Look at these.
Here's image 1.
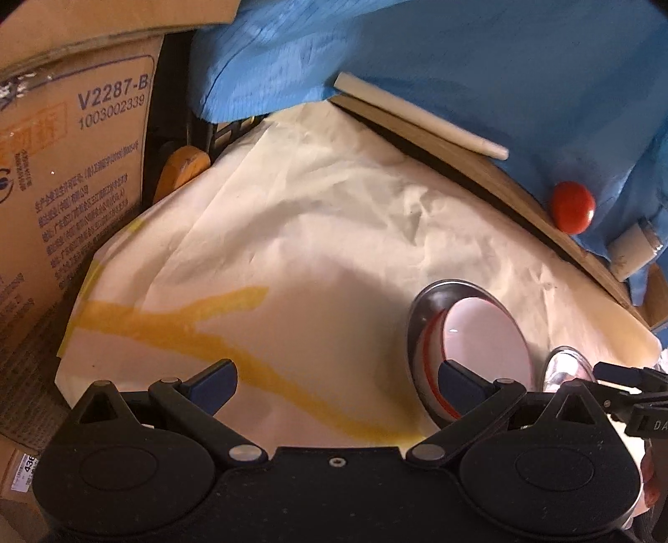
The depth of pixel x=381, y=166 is 346 millimetres.
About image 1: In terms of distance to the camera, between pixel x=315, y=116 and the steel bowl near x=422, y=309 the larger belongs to pixel x=315, y=116.
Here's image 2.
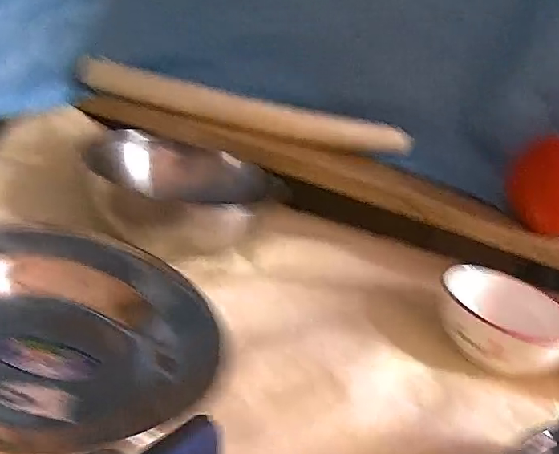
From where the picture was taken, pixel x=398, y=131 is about 422 millimetres away.
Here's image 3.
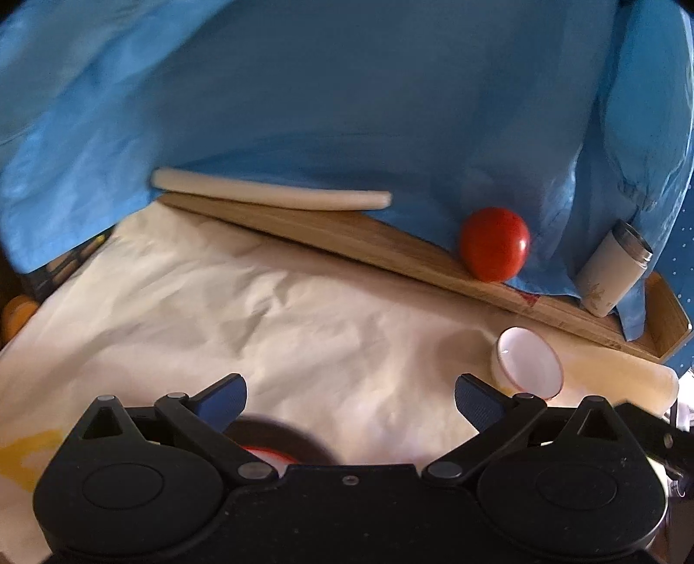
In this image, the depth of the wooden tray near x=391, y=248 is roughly 292 millimetres.
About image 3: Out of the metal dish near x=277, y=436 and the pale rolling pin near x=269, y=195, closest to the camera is the metal dish.
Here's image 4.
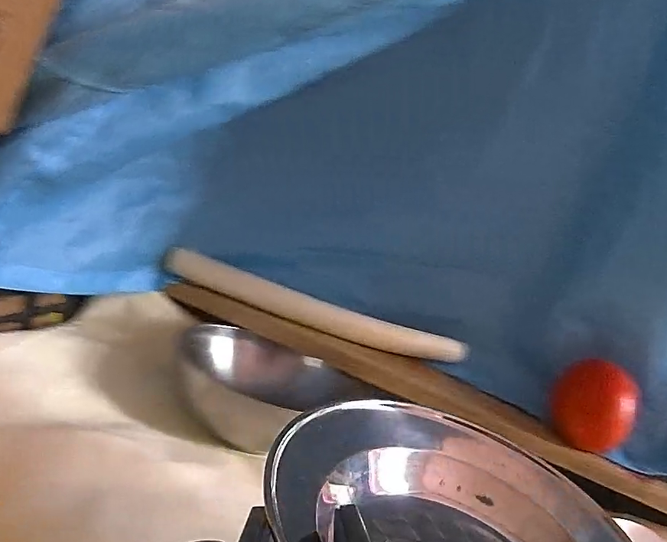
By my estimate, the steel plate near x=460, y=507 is 187 millimetres from the camera.
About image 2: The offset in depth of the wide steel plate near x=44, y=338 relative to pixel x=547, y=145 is -121 millimetres.
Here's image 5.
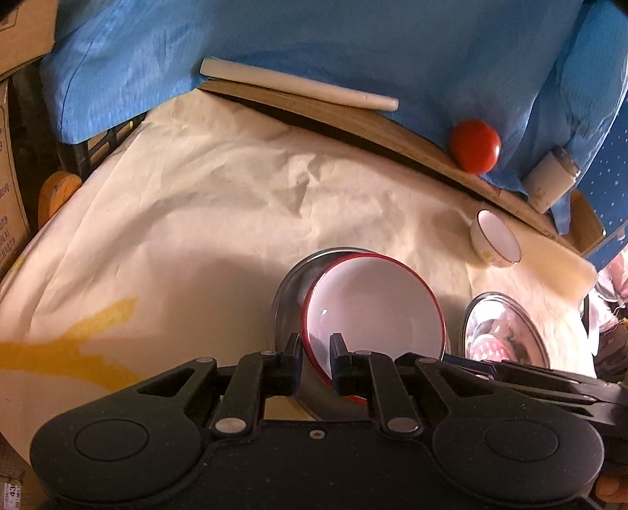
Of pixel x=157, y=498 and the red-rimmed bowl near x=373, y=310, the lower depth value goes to pixel x=157, y=498.
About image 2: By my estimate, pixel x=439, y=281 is 399 millimetres from the camera.
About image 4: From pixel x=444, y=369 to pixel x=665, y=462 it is 211 millimetres.
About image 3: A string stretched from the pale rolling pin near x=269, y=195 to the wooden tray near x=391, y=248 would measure 120 millimetres.
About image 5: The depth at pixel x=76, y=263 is 142 millimetres.
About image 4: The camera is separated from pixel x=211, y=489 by 278 millimetres.
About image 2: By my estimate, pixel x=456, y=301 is 315 millimetres from the camera.
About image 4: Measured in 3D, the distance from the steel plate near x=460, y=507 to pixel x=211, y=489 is 146 millimetres.
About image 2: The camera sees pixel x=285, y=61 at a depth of 423 millimetres.
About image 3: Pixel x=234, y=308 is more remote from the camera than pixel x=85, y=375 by 105 millimetres.
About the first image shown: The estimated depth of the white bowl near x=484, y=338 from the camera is 176 millimetres.
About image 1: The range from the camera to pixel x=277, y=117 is 300 millimetres.
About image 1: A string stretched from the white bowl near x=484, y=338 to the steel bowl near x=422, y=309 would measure 44 millimetres.
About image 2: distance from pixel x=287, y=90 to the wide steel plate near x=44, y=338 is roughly 261 millimetres
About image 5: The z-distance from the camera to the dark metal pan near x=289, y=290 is 156 millimetres.
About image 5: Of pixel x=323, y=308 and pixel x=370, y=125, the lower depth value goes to pixel x=323, y=308.
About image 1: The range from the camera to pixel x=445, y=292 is 202 millimetres.
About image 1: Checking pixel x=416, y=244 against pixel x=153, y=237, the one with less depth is pixel x=153, y=237.
